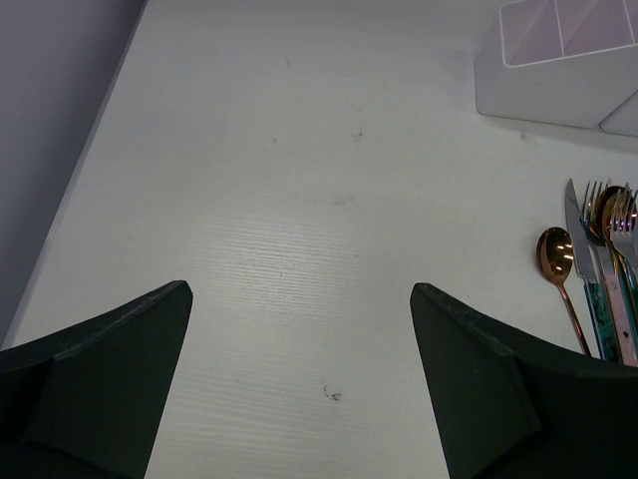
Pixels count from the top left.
depth from camera for point (395, 279)
I need it in mm.
Answer: about 369 mm
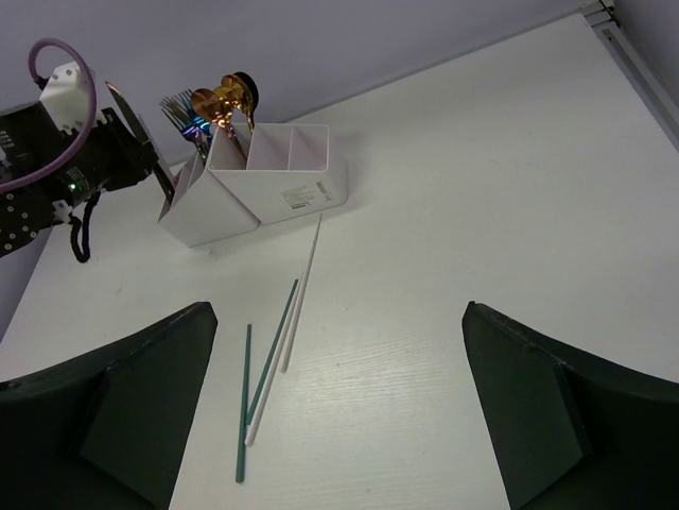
depth from camera for point (16, 445)
I need it in mm.
Answer: about 60 mm
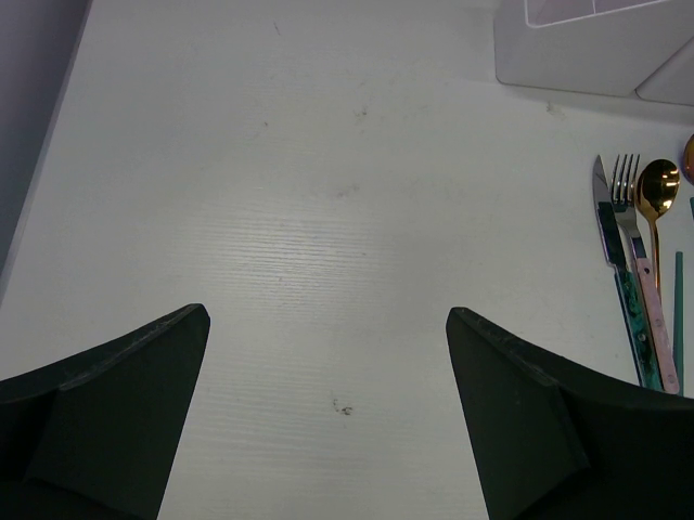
depth from camera for point (64, 211)
I need it in mm.
Answer: about 364 mm
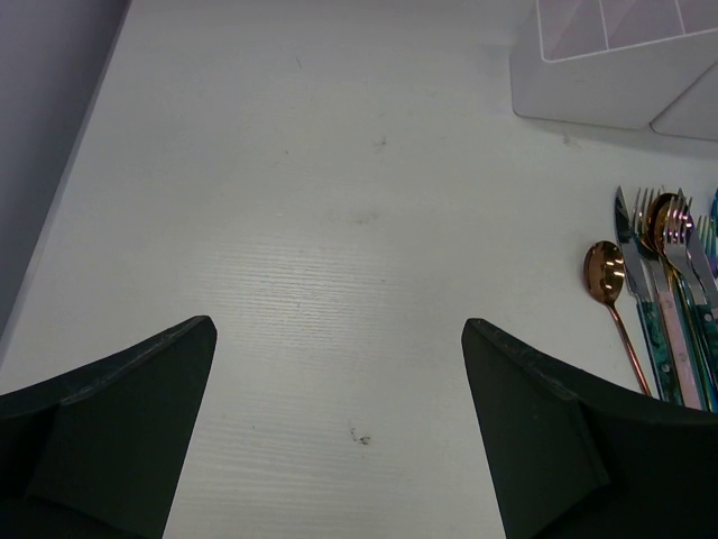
depth from camera for point (277, 444)
I need it in mm.
Answer: about 325 mm
